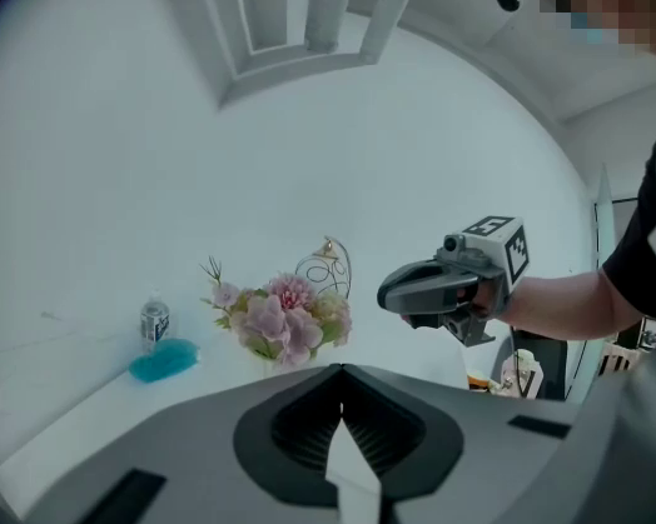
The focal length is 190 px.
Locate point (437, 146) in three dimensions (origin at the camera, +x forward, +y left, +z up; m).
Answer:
(0.608, -0.418, 0.454)

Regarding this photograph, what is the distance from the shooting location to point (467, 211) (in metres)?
0.614

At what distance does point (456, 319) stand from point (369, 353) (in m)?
0.424

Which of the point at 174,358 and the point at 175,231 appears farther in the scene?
the point at 175,231

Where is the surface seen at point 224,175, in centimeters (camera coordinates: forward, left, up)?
(52.2, 31.9, 26.8)

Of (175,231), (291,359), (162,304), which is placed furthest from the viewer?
(175,231)

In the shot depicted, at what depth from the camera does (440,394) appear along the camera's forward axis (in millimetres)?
62

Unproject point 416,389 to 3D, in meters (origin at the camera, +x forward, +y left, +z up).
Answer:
(0.069, -0.039, -0.057)

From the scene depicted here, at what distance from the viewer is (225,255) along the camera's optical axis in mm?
517

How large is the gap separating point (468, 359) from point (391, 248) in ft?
1.937

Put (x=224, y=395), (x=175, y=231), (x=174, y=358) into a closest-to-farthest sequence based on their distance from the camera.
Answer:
(x=224, y=395) < (x=174, y=358) < (x=175, y=231)

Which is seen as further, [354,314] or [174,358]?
[354,314]

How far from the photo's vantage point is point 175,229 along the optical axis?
1.618 ft

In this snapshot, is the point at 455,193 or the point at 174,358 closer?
the point at 174,358

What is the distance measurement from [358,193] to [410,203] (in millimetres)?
180

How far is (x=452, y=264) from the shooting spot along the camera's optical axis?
203 millimetres

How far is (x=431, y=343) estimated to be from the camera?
594 millimetres

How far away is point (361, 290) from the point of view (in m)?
0.562

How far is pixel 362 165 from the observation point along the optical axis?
1.873 feet

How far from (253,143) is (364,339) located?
72.2cm

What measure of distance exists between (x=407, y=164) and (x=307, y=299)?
635 millimetres

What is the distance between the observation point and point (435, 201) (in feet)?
1.961

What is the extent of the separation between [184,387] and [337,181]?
0.694m
